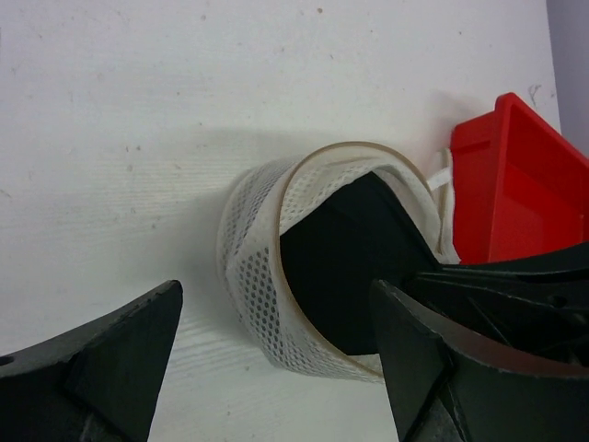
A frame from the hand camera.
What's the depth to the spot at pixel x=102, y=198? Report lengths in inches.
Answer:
9.7
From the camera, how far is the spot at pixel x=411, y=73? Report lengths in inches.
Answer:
16.9
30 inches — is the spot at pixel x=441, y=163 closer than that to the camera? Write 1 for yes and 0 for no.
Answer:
1
